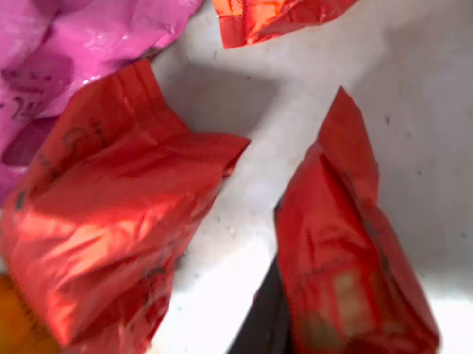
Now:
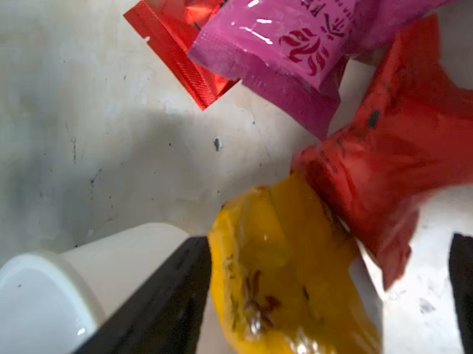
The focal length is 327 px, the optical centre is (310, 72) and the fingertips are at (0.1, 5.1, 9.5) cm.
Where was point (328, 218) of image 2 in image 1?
[24, 311]
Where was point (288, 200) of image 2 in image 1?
out of view
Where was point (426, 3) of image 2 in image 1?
[127, 51]
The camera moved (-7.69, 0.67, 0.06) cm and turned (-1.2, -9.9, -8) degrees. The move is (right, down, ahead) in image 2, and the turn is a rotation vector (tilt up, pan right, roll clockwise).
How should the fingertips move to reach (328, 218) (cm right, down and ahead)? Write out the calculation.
In image 1: (24, 311)
Lens distortion: small
With the camera's turn undone = (24, 311) rotated by (1.2, 9.9, 8) degrees = (90, 239)
Shift in x = 90 - 328 = -238 px
Pixels from centre = 90 - 310 = -220 px
Depth = (focal length · move right - pixels from centre · move ahead) / shift = (327 · (-7.69) - (-220) · 0.06) / (-238) = (-2514.63 - (-13.2)) / (-238) = -2501.43 / (-238) = 10.5 cm
Right of the camera ≈ 0.6 cm
Down from the camera ≈ 4.4 cm
Offset = (right, down, depth) - fingertips = (0.6, 4.4, 10.5) - (0.1, 5.1, 9.5) = (0.5, -0.7, 1.0) cm
Between the fingers? maybe
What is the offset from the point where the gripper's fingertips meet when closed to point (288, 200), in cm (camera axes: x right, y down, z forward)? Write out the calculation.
In image 1: out of view, so can't triangulate
Estimated depth ≈ 9.8 cm
Right of the camera ≈ -0.7 cm
Down from the camera ≈ 3.6 cm
Offset = (right, down, depth) - fingertips = (-0.7, 3.6, 9.8) - (0.1, 5.1, 9.5) = (-0.8, -1.5, 0.3) cm
Between the fingers? maybe
